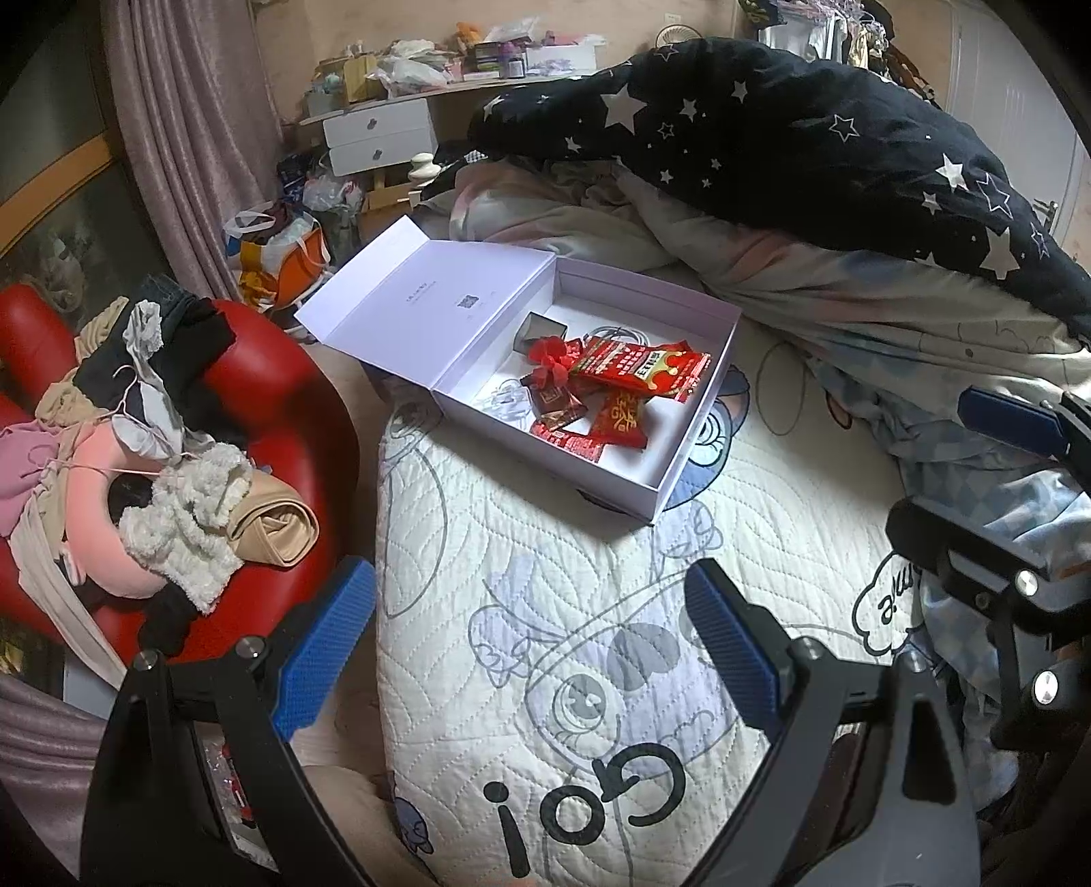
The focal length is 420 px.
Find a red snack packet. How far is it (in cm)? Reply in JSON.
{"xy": [619, 417], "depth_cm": 36.2}
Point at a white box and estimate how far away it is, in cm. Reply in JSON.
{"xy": [434, 312], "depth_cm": 44.0}
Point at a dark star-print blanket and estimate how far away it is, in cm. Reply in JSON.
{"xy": [831, 155], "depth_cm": 22.6}
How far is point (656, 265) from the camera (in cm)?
48.8
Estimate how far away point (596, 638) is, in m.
0.282
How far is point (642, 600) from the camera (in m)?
0.297
